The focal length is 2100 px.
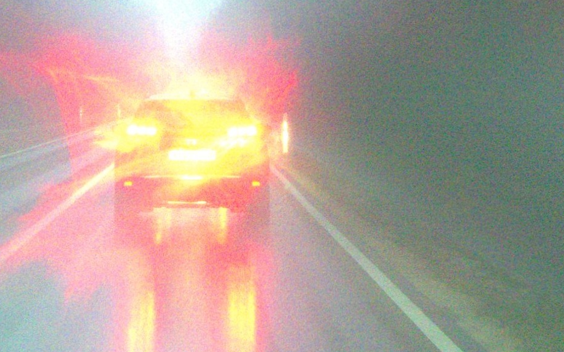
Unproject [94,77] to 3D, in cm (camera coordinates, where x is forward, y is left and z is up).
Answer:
(2229, 199, 104)

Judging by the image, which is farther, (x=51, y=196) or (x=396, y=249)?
(x=51, y=196)

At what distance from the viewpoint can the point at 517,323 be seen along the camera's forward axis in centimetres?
1432

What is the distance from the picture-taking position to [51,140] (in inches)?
875

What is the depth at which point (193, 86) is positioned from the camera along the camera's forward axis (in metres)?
22.3

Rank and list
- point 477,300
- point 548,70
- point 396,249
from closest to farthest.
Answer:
point 477,300 → point 396,249 → point 548,70

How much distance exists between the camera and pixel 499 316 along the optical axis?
48.8 ft

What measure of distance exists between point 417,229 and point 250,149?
2639mm

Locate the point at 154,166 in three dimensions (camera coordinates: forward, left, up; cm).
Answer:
(2241, 136, 10)

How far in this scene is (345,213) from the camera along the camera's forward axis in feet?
74.3

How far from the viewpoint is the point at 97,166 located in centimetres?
2230

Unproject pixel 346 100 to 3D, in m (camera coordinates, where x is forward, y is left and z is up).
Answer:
(22.44, -0.68, 0.80)

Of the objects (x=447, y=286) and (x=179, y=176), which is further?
(x=179, y=176)

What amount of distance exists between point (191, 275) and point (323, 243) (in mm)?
1454

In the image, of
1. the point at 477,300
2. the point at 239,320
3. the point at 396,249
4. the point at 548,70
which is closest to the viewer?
the point at 477,300

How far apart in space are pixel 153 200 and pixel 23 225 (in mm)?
1409

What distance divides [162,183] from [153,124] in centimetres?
64

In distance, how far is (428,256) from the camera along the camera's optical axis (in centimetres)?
2003

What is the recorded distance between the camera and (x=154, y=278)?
880 inches

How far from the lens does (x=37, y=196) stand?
22.4m

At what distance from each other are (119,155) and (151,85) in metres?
0.81

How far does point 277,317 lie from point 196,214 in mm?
1398

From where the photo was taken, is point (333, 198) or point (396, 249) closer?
point (396, 249)
